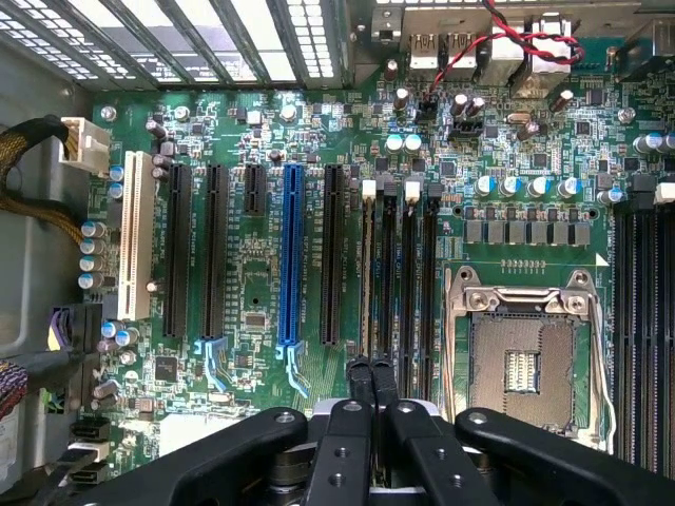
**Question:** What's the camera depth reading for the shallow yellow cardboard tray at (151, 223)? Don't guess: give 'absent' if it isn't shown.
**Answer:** absent

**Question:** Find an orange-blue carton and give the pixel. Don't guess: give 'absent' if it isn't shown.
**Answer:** absent

